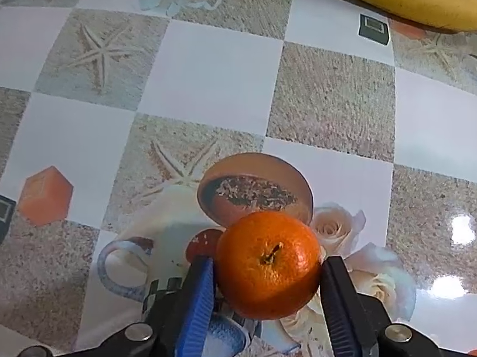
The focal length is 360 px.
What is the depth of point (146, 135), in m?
0.169
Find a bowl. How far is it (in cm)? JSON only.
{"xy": [242, 184], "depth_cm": 16.6}
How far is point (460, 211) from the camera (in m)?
0.172
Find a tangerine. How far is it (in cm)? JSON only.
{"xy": [268, 258], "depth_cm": 11.4}
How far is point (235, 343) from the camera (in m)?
0.142
